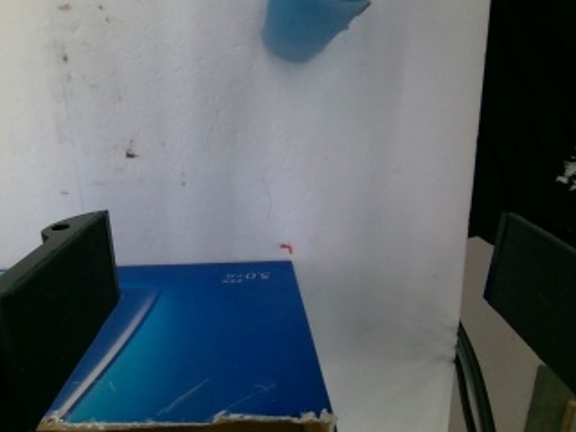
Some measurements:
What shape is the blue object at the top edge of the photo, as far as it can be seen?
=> The part in view looks rounded, like the end of a cup.
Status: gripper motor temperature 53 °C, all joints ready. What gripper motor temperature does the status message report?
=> 53 °C
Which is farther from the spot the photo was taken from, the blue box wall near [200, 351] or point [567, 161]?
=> Point [567, 161], I'd say.
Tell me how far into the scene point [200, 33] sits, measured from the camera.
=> Somewhere near 261 mm.
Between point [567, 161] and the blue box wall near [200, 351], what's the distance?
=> Somewhere around 366 mm.
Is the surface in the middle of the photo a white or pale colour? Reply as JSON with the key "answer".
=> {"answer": "yes"}
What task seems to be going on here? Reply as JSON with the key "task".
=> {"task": "a gripper with open jaws seems to be working over a tabletop, perhaps to pick up or place an object"}
